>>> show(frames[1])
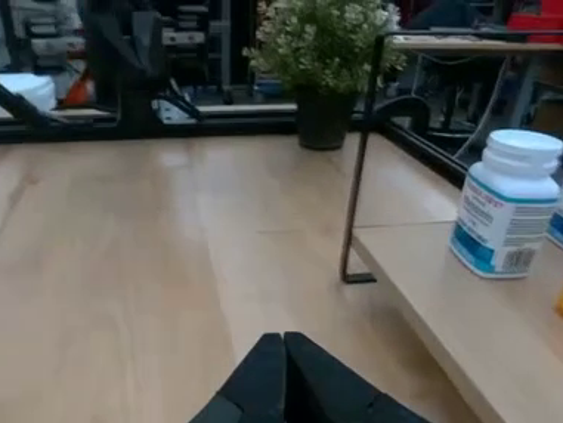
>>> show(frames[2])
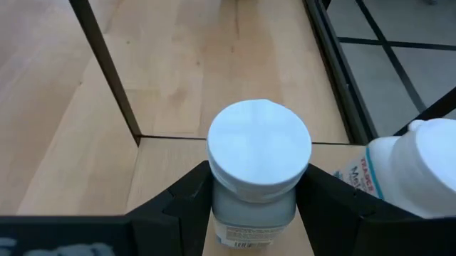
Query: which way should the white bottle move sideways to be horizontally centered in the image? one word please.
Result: left
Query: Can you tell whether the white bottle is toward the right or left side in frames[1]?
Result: right
